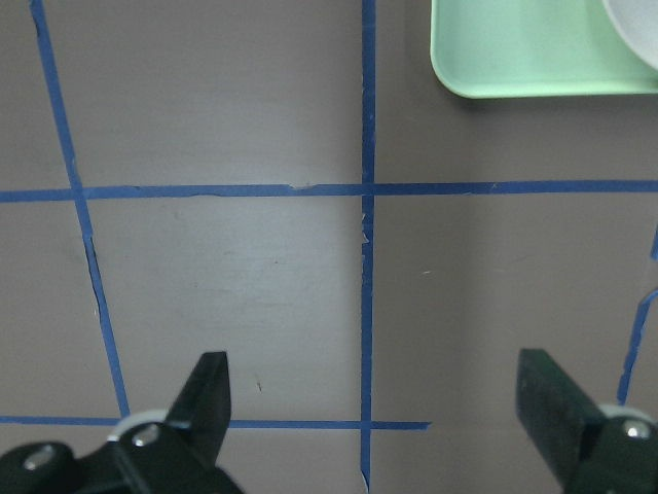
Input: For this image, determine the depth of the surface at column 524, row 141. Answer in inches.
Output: Looks like 14.6 inches.
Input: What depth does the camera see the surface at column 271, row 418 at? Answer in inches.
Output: 18.4 inches from the camera.
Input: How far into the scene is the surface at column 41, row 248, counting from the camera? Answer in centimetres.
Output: Depth: 41.5 centimetres.
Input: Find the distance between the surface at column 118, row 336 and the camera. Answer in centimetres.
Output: I'd estimate 44.1 centimetres.
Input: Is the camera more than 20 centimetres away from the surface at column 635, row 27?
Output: Yes
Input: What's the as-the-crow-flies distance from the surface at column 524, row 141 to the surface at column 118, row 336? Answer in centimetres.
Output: Roughly 38.8 centimetres in a straight line.
